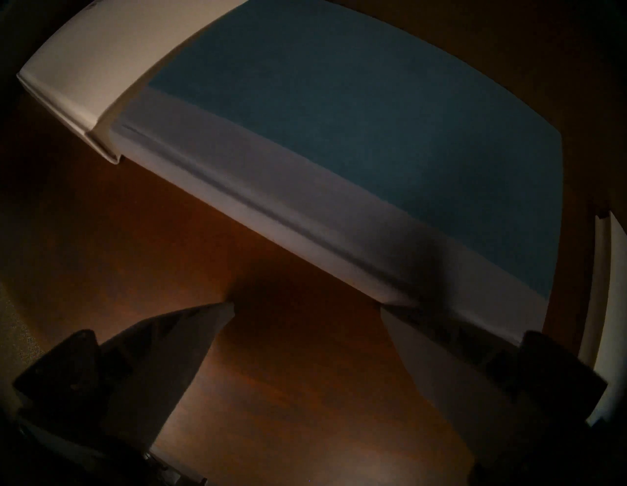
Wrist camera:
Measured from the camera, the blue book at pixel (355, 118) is 11 cm away.
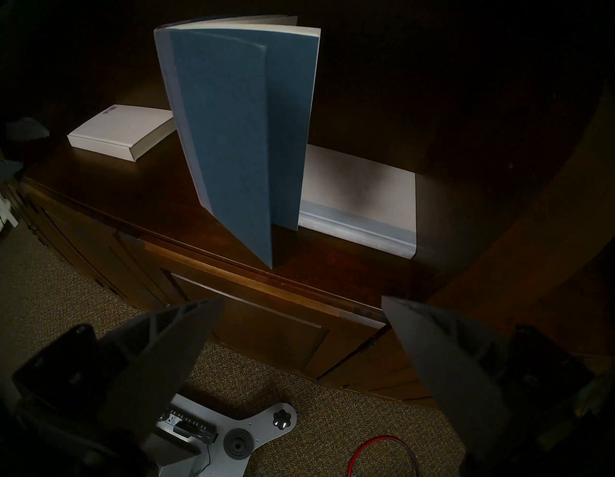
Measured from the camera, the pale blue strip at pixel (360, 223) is 34 cm away.
